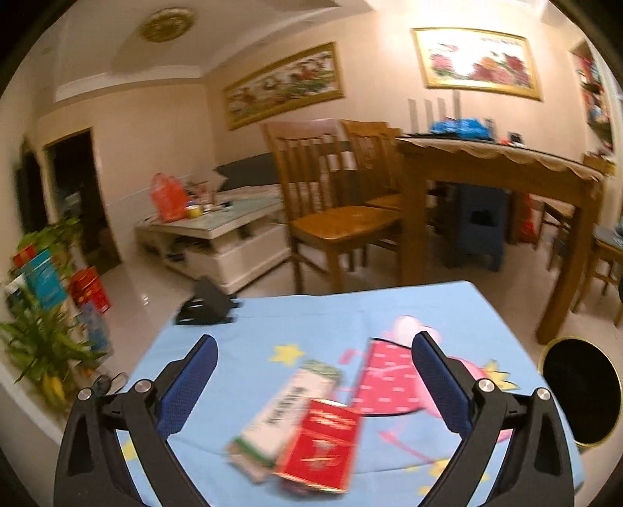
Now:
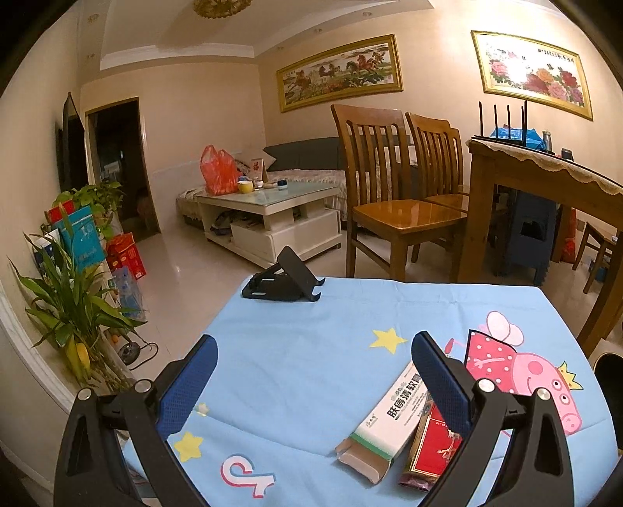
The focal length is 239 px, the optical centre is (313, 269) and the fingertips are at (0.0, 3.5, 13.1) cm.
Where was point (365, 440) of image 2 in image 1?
[248, 444]
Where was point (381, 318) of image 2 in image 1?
[287, 333]
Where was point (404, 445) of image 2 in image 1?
[279, 451]
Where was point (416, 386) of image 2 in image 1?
[296, 397]
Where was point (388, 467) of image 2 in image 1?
[267, 469]
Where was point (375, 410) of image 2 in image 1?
[256, 418]
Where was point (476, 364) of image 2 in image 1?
[374, 373]
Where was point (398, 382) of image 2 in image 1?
[280, 394]
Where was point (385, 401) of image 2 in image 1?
[268, 410]
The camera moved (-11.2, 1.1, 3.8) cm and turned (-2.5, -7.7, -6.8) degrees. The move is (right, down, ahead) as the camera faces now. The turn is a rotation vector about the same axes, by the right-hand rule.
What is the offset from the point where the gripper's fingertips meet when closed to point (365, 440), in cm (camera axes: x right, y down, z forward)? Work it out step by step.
Same point in image 1: (248, 444)
Lens distortion: too large to triangulate
Depth: about 17.2 cm
Right of the camera: about 4.7 cm
Down from the camera: about 15.4 cm
From the fingertips = (right, down, depth) - fingertips = (4.7, 15.4, 17.2) - (0.0, 3.5, 13.1) = (4.7, 11.9, 4.1) cm
Between the fingers? no
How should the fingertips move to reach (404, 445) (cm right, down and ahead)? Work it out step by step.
Same point in image 1: (279, 451)
Lens distortion: too large to triangulate
Depth: about 16.4 cm
Right of the camera: about 8.4 cm
Down from the camera: about 16.3 cm
From the fingertips = (right, down, depth) - fingertips = (8.4, 16.3, 16.4) - (0.0, 3.5, 13.1) = (8.4, 12.8, 3.3) cm
Between the fingers? no
